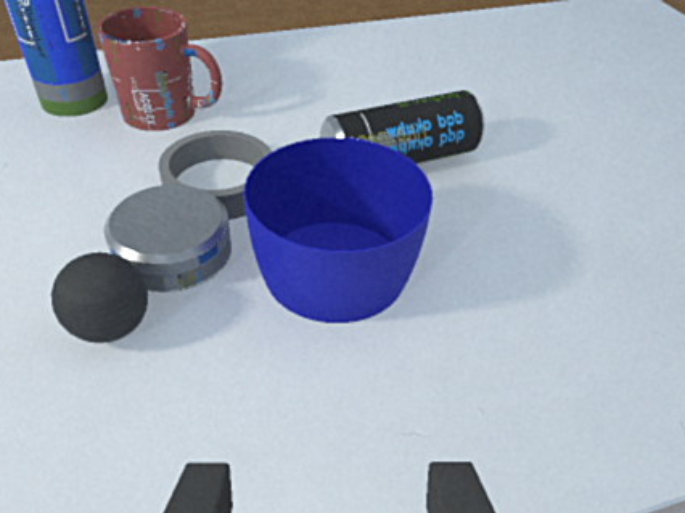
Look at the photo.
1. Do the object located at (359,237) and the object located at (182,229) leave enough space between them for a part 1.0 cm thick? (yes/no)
yes
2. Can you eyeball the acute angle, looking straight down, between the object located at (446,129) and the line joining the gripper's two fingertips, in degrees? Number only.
22
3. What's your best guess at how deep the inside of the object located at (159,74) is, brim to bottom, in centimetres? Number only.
8.0
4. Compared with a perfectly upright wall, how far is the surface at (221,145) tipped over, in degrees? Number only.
0
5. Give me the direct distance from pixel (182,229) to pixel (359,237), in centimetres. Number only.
13.3
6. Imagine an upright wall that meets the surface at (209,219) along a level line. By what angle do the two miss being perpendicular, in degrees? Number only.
0
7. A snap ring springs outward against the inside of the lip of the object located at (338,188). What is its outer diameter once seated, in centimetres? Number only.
11.9
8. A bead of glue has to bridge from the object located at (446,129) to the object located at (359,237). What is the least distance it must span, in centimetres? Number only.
3.5
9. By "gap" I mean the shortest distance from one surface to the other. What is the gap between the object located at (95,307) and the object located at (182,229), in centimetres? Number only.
0.6
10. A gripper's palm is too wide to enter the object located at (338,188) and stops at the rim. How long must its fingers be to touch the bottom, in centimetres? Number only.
7.0
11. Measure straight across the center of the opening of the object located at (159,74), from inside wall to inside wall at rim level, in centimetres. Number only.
6.7
